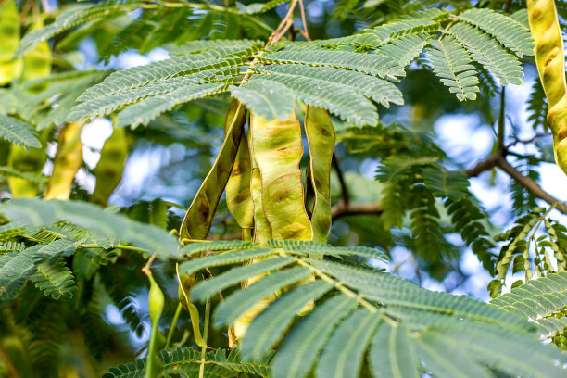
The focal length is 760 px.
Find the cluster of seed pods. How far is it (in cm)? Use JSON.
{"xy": [269, 183], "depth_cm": 44.6}
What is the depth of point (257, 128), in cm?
45.5
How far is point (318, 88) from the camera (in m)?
0.422
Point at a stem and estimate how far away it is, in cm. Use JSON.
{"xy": [338, 285], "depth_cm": 36.7}
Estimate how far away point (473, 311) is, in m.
0.359
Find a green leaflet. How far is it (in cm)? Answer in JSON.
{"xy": [339, 60], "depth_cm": 45.8}
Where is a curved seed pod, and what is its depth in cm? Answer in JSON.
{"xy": [214, 182], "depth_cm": 47.0}
